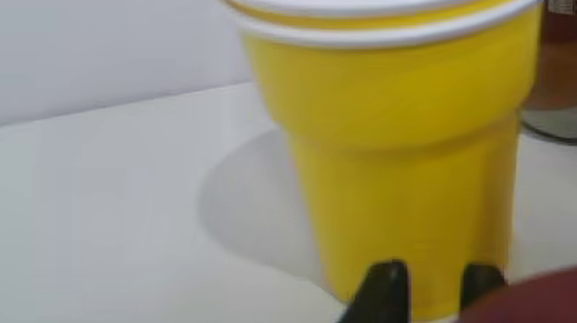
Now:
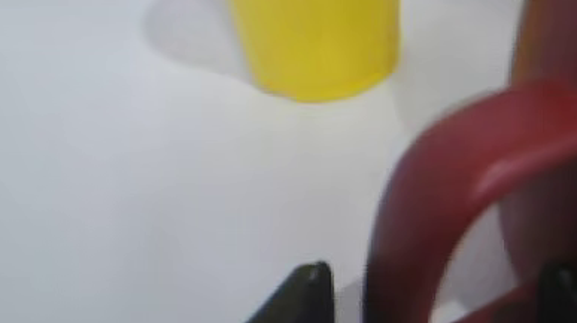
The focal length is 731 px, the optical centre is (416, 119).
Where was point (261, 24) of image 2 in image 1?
[345, 229]
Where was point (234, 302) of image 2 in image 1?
out of view
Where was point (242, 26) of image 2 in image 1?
[320, 226]
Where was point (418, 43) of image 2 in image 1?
[528, 235]
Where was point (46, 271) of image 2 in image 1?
out of view
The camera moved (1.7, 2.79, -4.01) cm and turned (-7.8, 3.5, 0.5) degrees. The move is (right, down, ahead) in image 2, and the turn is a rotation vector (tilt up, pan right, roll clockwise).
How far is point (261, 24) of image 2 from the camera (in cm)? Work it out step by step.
Same point in image 1: (345, 229)
Lens distortion: small
With the camera's turn undone = (345, 229) rotated by (7.8, -3.5, -0.5) degrees = (301, 130)
Parallax in y = 130 - 24 = 106 px
Pixels from centre = 130 - 119 = 11 px
Depth = (focal length * move down - pixels from centre * move ahead) / parallax = (731 * 2.79 - 11 * (-4.01)) / 106 = (2039.49 - (-44.11)) / 106 = 2083.6 / 106 = 19.7 cm
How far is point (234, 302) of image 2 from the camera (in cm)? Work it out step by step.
Same point in image 1: out of view, so can't triangulate
Depth ≈ 15.8 cm
